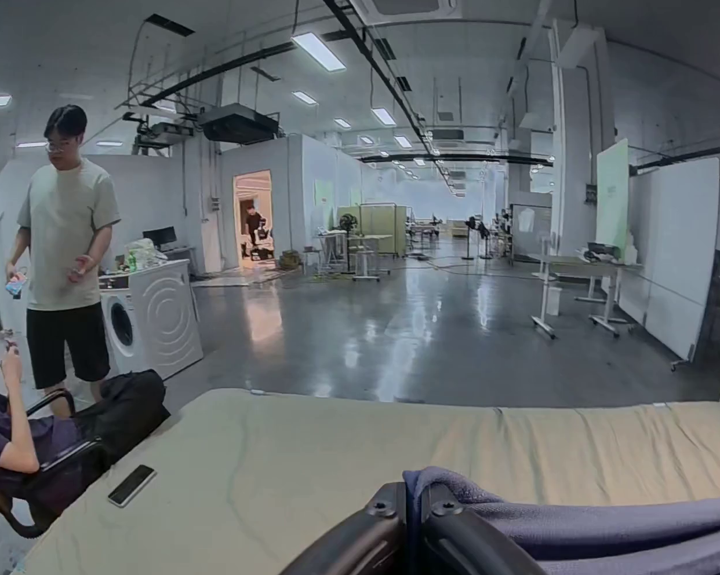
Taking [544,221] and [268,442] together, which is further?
[544,221]

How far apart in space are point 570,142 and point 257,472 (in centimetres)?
619.3

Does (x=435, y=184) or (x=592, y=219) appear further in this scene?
(x=435, y=184)

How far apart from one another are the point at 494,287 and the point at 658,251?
2.54m

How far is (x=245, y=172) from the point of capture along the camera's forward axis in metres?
7.03

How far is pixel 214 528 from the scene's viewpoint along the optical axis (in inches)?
20.37

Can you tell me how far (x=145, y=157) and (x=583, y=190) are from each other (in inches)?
334.49

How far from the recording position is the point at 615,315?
314.7 centimetres

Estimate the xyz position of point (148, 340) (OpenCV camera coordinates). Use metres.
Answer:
(-1.537, 0.311, 2.078)

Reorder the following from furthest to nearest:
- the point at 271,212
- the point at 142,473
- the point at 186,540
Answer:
the point at 271,212
the point at 142,473
the point at 186,540

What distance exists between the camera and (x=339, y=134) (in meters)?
7.37

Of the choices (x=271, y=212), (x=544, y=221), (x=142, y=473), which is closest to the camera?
(x=142, y=473)

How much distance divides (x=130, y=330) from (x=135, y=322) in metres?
0.12

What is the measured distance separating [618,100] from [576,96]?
1652 mm

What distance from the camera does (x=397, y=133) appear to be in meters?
7.14

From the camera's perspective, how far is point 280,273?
6615mm

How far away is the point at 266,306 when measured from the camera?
4308 millimetres

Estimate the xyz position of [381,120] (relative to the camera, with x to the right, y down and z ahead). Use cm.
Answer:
(35.3, -375.9, 687.4)

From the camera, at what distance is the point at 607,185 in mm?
3255

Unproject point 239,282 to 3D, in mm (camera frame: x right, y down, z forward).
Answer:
(-2277, -148, 6073)

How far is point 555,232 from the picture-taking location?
17.155 ft

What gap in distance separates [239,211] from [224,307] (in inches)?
143.90
